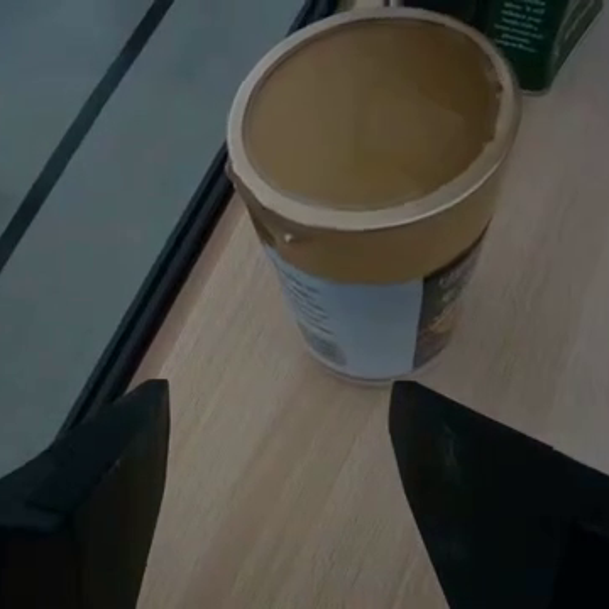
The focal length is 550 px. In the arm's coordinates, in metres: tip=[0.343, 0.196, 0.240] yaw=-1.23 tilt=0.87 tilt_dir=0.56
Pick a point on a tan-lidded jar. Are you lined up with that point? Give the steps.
Tan-lidded jar: pixel (374, 186)
Going straight down, the gripper lands at: (329, 484)
Gap right in the image ≈ 0.024 m
Gap up in the image ≈ 0.048 m
Image right, in the arm's axes = (cos(yaw), sin(yaw)) = (cos(-1.23), sin(-1.23)) = (0.334, -0.942)
Image up, in the arm's axes = (-sin(yaw), cos(yaw)) = (0.942, 0.334)
Move = gap right * image right + gap up * image up = 0.024 * (0.334, -0.942) + 0.048 * (0.942, 0.334) = (0.053, -0.007) m
Target = tip + move = (0.343, 0.196) + (0.053, -0.007) = (0.396, 0.189) m
Length of the move = sqrt(0.053^2 + (-0.007)^2) = 0.053 m
Lined up (within 0.02 m)? 0.053 >= 0.02, so no
